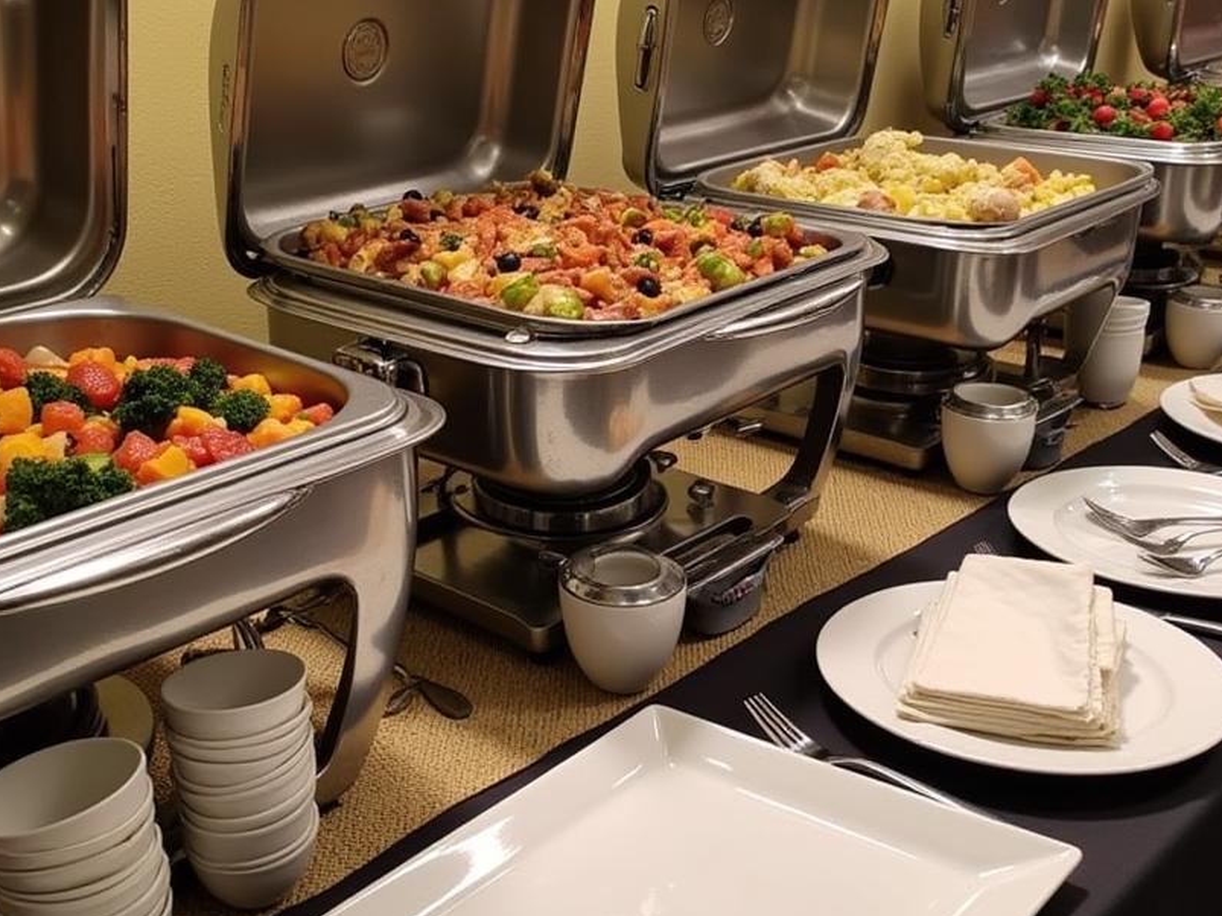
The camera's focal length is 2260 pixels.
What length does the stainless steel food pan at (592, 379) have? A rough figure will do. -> 0.4 m
